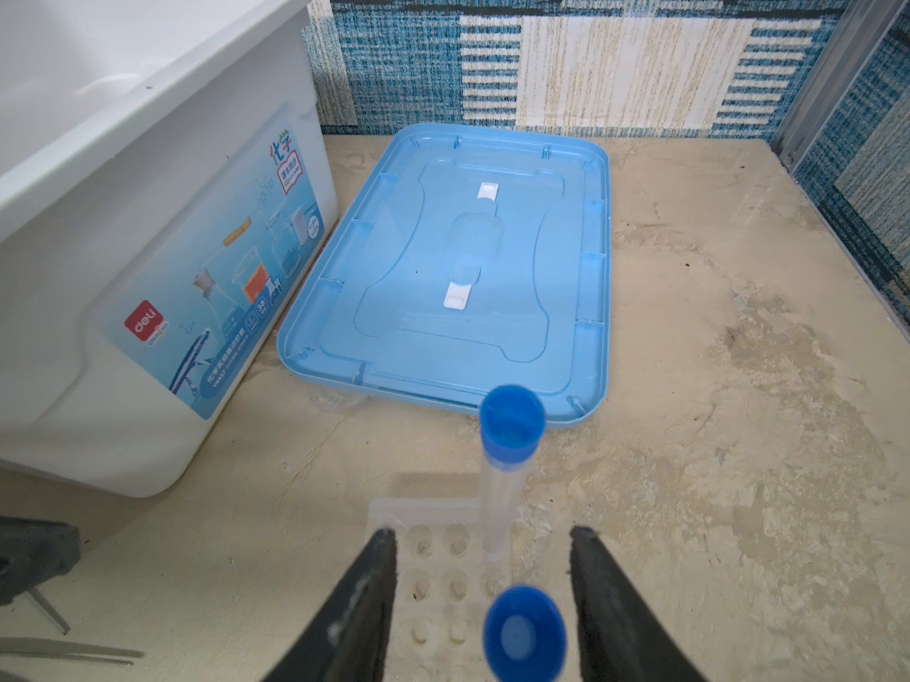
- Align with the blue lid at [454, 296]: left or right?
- left
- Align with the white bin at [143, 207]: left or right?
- left
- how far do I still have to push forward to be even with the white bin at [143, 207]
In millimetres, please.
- around 128 millimetres
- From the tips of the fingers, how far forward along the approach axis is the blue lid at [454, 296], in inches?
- around 9.5 inches
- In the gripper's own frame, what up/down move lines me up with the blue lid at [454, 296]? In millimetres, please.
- down: 30 millimetres
